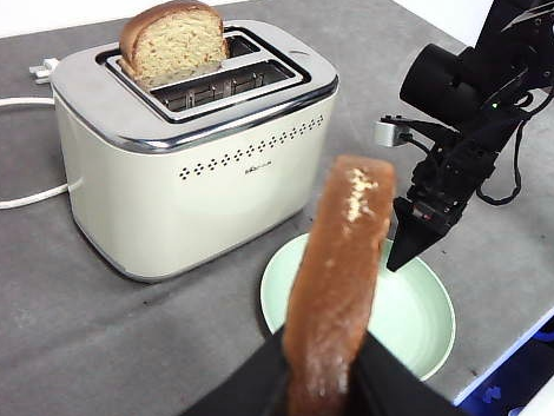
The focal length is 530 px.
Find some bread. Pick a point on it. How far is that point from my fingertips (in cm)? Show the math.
Where the fingertips would meet: pixel (325, 352), depth ≈ 12.3 cm
Bread: pixel (337, 282), depth ≈ 10.3 cm
Forward = object depth − fingertip depth = 10.3 − 12.3 = -2.0 cm
Right of the fingertips ≈ 0.2 cm
Down from the fingertips ≈ -1.8 cm
Straight-line distance = √(forward² + right² + down²) = √((-2.0)² + 0.2² + (-1.8)²) = 2.7 cm
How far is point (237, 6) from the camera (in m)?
0.992
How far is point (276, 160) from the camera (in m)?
0.509
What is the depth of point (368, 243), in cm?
10.9
